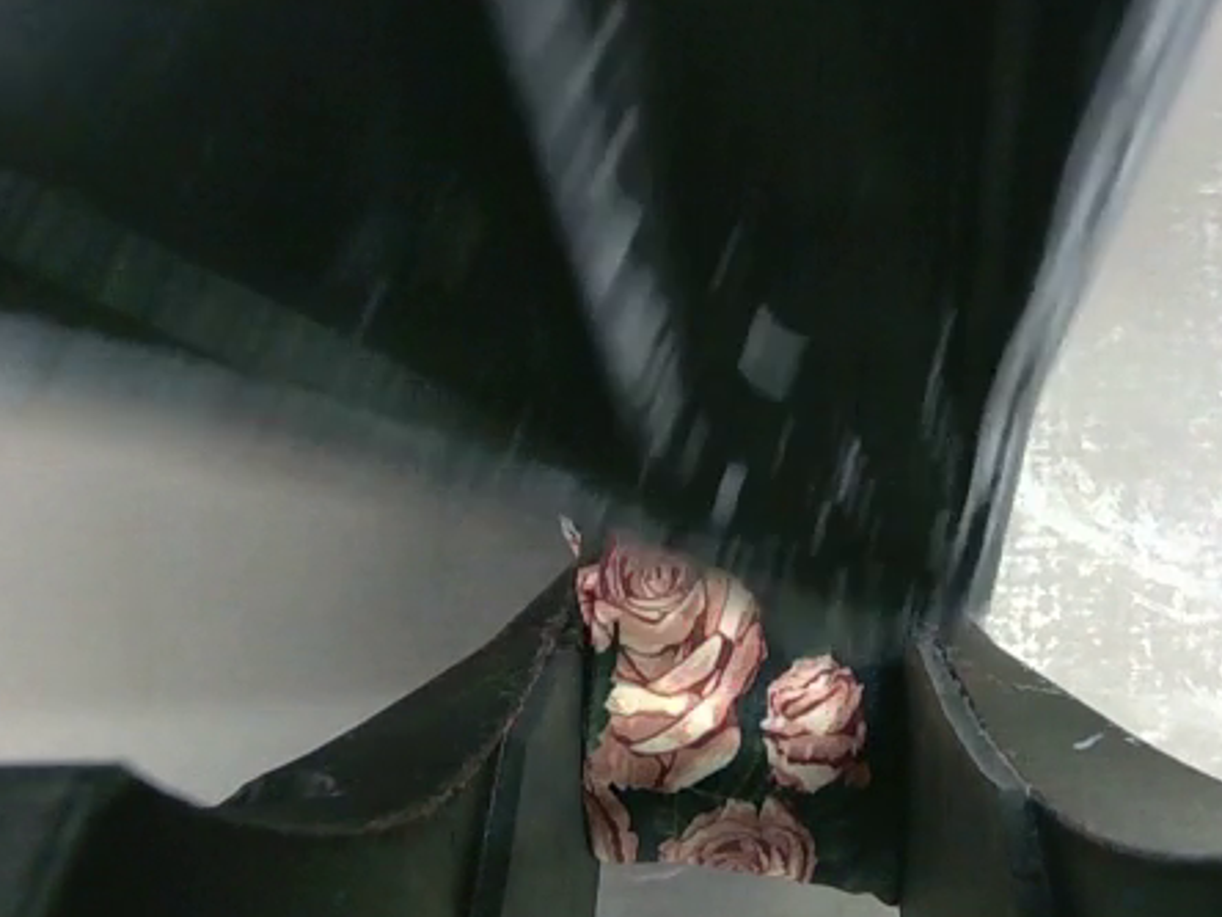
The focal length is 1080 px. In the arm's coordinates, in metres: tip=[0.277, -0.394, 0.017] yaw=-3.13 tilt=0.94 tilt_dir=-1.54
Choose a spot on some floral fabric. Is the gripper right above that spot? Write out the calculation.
Floral fabric: at (736, 755)
Spot straight below the gripper: (747, 586)
Offset right in the image: about 0.000 m
Offset up in the image: about -0.016 m
Image right, in the arm's axes = (cos(yaw), sin(yaw)) = (cos(-3.13), sin(-3.13)) = (-1.000, -0.012)
Image up, in the arm's axes = (-sin(yaw), cos(yaw)) = (0.012, -1.000)
Move = offset right * image right + offset up * image up = 0.000 * (-1.000, -0.012) + (-0.016) * (0.012, -1.000) = (0.000, 0.016) m
Target = tip + move = (0.277, -0.394) + (0.000, 0.016) = (0.277, -0.378) m
Length of the move = sqrt(0.000^2 + 0.016^2) = 0.016 m
Lined up (within 0.02 m)? 0.016 < 0.02, so yes
